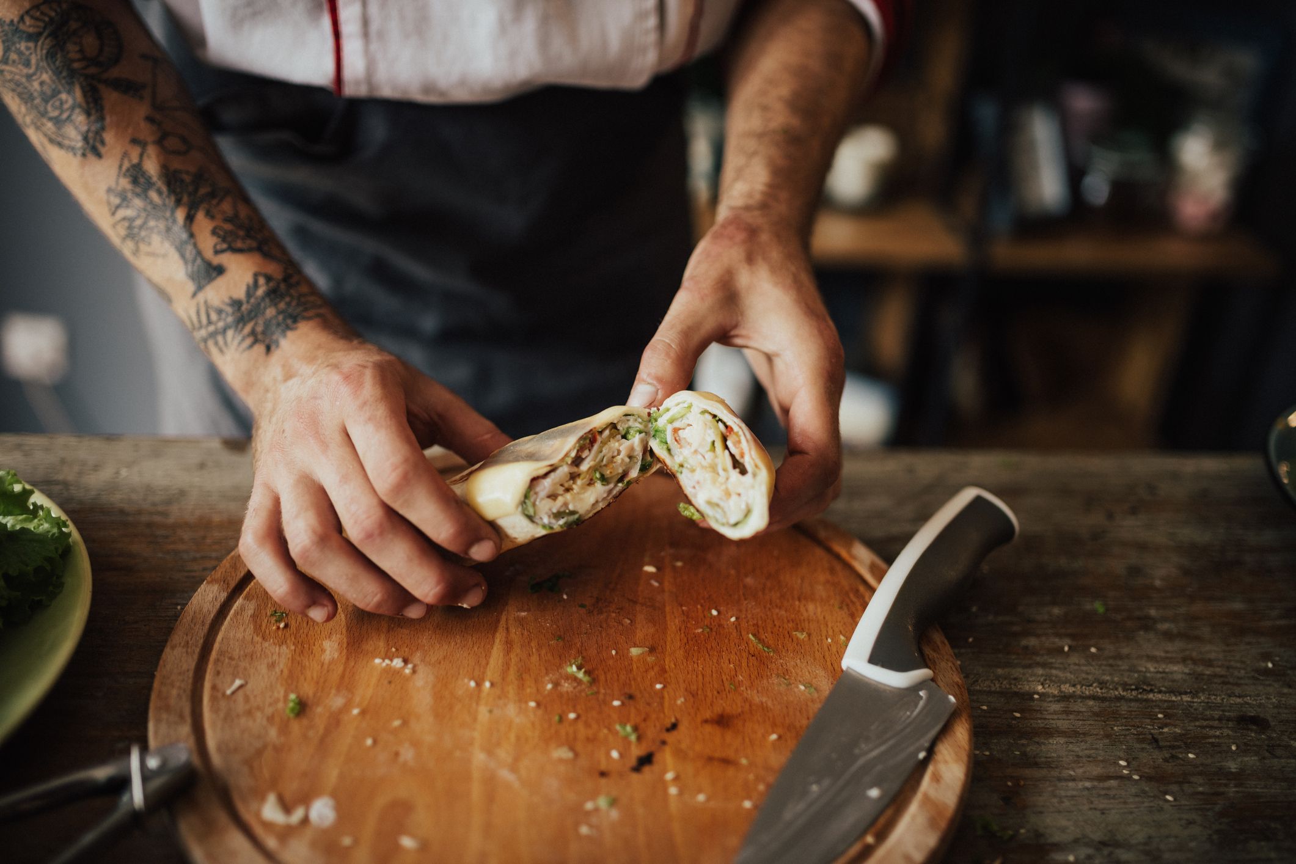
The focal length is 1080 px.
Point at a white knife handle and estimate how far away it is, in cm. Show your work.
Pixel: (927, 585)
Edges: (864, 675), (989, 494)
Size in pixels = √((989 - 864)² + (675 - 494)²) = 220 px
True size ≈ 10.2 cm
Distance = focal length · true size / size in pixels = 1080 · 10.2 / 220 = 50.1 cm
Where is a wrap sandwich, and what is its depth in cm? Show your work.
Pixel: (559, 476)
Edges: (473, 509), (647, 437)
Size in pixels = √((647 - 473)² + (509 - 437)²) = 188 px
True size ≈ 8.8 cm
Distance = focal length · true size / size in pixels = 1080 · 8.8 / 188 = 50.6 cm
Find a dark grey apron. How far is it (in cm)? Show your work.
Pixel: (459, 236)
Edges: (140, 294), (688, 247)
Size in pixels = √((688 - 140)² + (294 - 247)²) = 550 px
True size ≈ 33.8 cm
Distance = focal length · true size / size in pixels = 1080 · 33.8 / 550 = 66.4 cm
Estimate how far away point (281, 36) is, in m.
0.561
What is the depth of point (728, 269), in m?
0.529
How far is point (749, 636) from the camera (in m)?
0.504
